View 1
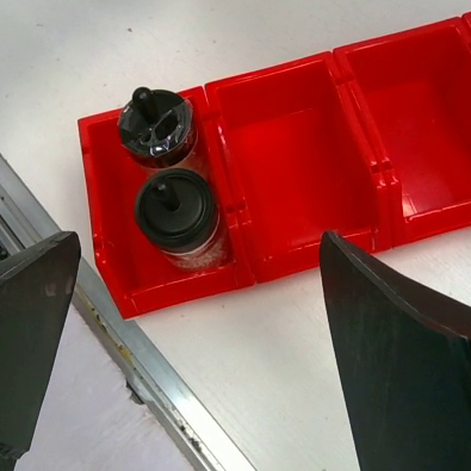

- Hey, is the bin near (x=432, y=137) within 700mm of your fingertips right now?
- yes
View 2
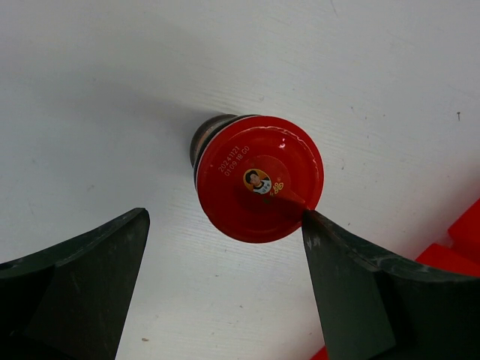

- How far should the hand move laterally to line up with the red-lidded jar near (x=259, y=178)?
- right 18mm
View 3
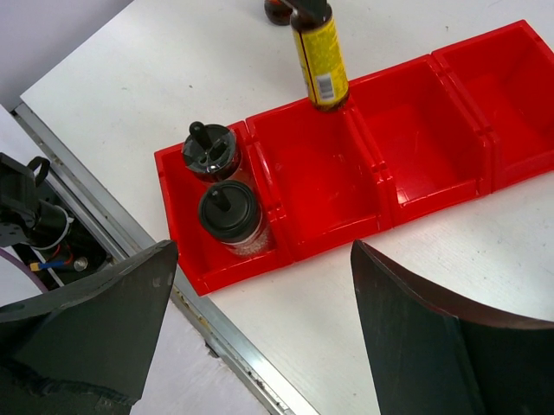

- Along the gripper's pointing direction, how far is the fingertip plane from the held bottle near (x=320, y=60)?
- 221mm
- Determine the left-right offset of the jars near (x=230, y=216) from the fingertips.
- left 42mm
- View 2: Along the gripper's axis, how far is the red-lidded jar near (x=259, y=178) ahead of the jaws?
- 17mm
